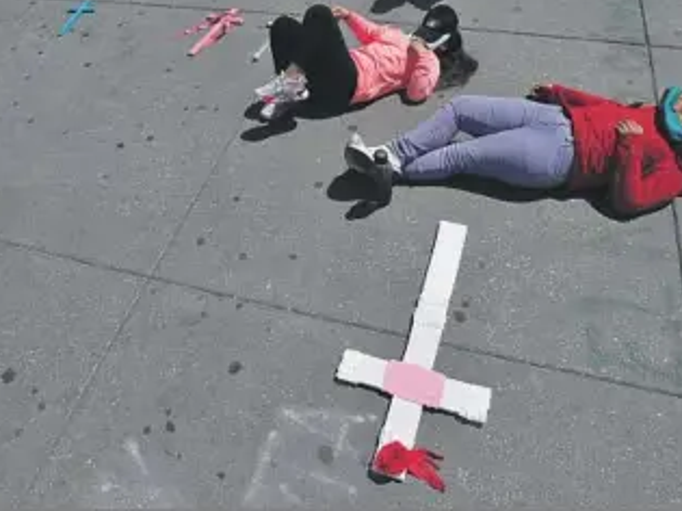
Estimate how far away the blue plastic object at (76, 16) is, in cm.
577.7
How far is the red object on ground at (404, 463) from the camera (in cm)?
287.3
